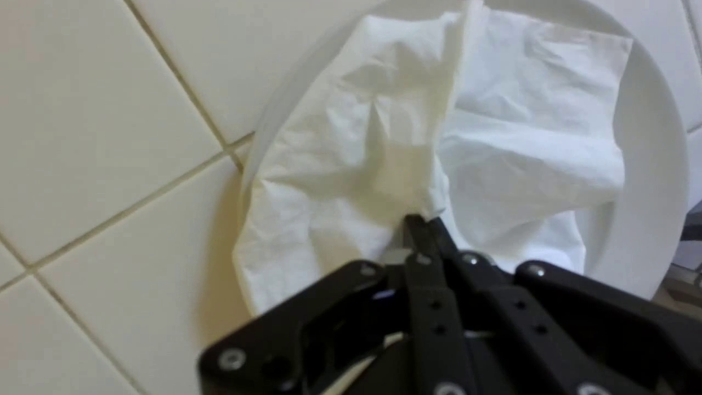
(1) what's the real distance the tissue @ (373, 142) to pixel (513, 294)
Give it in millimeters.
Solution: 87
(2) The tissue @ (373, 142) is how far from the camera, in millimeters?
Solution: 168
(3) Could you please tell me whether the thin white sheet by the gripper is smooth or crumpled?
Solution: Crumpled and creased.
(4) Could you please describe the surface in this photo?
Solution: It is a surface of pale, off-white tiles with visible grout lines.
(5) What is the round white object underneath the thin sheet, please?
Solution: A white plate.
